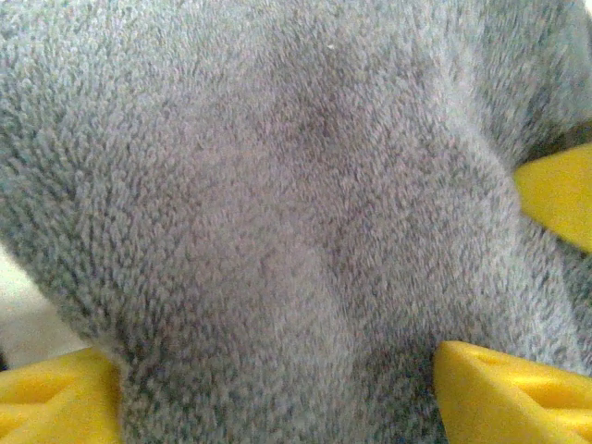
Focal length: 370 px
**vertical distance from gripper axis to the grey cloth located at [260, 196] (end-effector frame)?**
32 millimeters up.

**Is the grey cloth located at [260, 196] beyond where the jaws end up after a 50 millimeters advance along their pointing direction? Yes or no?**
No.

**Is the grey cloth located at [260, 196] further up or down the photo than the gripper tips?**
Up.

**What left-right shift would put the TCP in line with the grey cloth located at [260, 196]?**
10 millimeters left.

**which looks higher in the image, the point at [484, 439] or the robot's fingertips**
The robot's fingertips.

